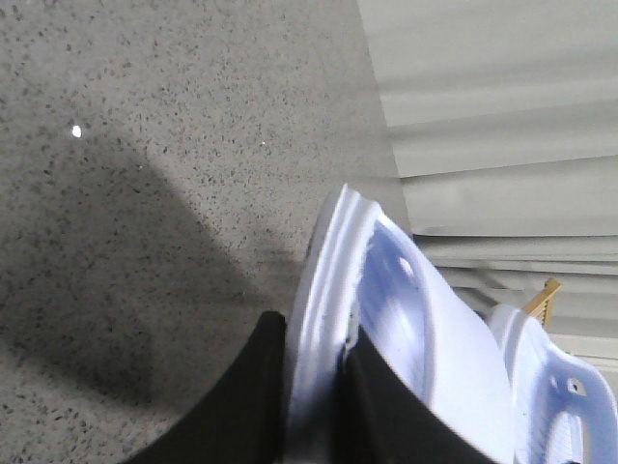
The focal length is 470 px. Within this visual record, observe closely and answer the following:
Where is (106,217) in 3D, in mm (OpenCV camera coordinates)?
(-88, 2, 208)

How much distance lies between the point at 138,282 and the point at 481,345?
0.505ft

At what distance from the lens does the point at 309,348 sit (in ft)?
0.296

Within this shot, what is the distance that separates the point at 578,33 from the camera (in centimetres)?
57.3

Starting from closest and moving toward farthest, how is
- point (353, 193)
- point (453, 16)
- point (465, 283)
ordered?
1. point (353, 193)
2. point (453, 16)
3. point (465, 283)

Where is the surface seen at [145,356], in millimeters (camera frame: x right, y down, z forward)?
(-79, 69, 230)

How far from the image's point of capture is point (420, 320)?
0.157 meters

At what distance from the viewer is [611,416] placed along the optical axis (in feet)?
0.928

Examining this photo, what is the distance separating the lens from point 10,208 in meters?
0.167

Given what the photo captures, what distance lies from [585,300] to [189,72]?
1062 millimetres

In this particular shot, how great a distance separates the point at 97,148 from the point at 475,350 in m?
0.167

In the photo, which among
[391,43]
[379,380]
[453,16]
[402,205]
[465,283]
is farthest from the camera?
[465,283]

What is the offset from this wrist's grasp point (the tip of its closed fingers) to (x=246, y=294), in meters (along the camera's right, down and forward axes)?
(-0.042, 0.022, 0.206)

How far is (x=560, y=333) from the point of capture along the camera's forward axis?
117.8cm

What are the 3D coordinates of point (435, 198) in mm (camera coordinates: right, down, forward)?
(231, -25, 871)

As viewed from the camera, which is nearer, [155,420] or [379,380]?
[379,380]

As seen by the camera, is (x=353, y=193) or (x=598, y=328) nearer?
(x=353, y=193)

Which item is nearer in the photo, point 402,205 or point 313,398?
point 313,398

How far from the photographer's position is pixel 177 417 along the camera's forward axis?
25.3 cm

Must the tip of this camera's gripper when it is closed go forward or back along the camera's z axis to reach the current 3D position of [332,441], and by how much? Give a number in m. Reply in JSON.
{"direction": "back", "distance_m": 0.027}

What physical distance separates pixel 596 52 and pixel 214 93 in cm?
51.9

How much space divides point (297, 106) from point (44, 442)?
0.973ft

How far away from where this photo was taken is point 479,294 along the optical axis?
112.9 cm

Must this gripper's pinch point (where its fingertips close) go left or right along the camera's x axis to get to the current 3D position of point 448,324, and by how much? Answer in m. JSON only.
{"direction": "right", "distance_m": 0.041}

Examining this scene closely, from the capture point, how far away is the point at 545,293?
0.917 meters

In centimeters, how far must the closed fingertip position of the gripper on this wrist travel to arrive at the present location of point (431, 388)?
3.5

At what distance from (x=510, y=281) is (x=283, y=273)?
83.5 centimetres
